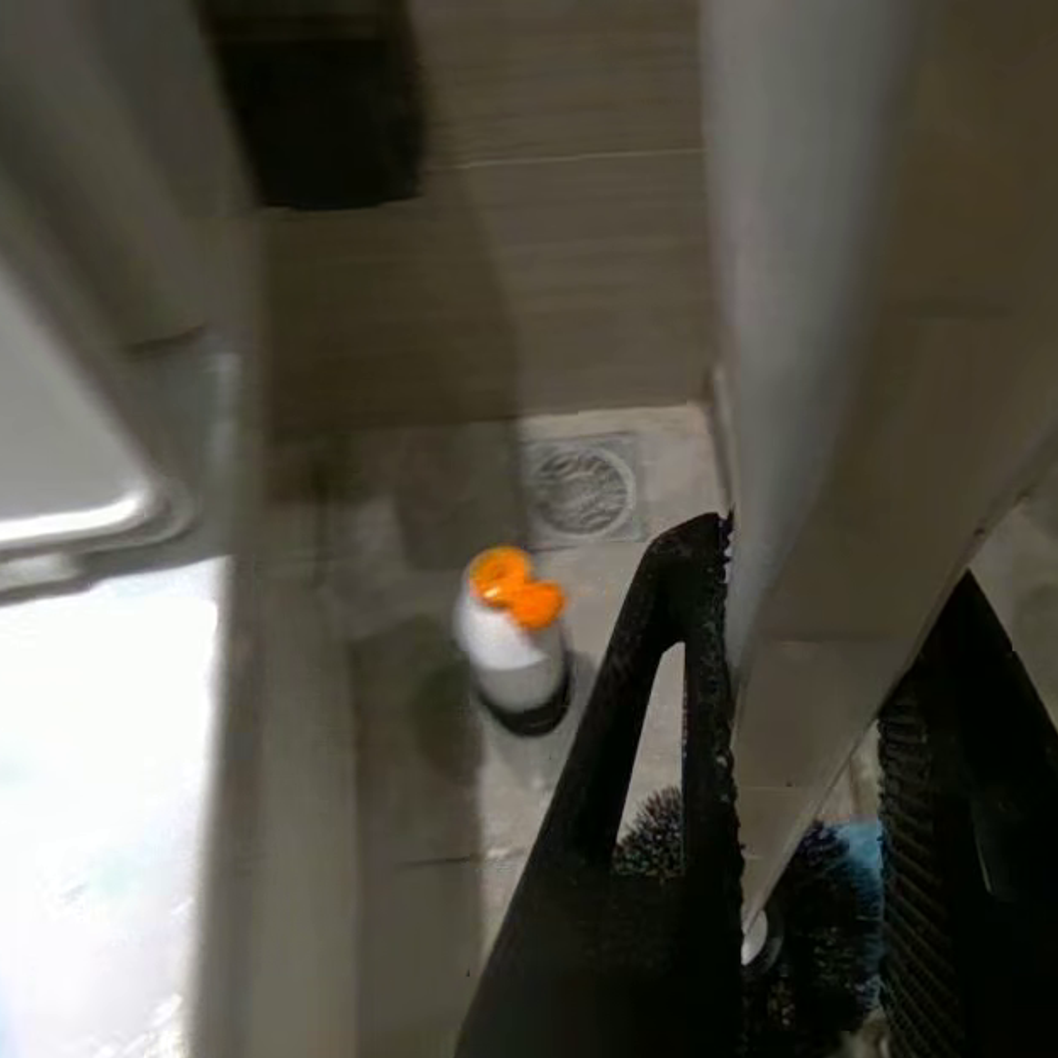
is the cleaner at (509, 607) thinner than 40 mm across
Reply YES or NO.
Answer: NO.
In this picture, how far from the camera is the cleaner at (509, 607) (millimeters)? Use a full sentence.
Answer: Along the camera's viewing axis, the cleaner at (509, 607) is 579 mm out.
